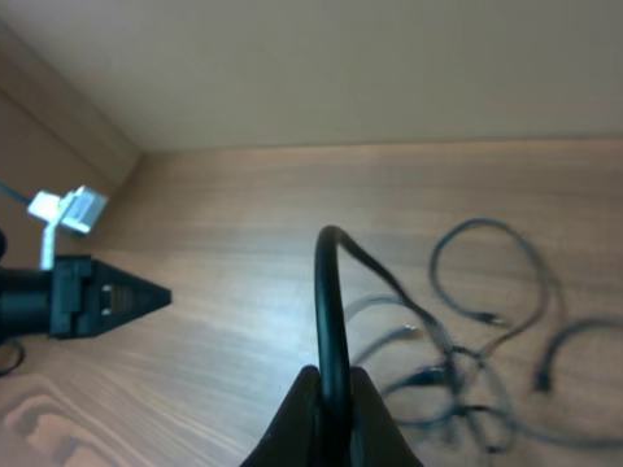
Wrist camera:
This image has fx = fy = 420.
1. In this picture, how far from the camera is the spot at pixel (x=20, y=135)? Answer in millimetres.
around 894 mm
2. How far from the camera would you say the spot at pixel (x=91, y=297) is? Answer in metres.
around 0.364 m
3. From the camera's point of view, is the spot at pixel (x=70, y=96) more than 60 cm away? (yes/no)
yes
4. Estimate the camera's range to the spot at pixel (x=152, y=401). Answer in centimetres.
around 66.4 cm
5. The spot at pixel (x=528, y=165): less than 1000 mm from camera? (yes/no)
yes
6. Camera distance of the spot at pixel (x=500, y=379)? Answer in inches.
around 17.9 in
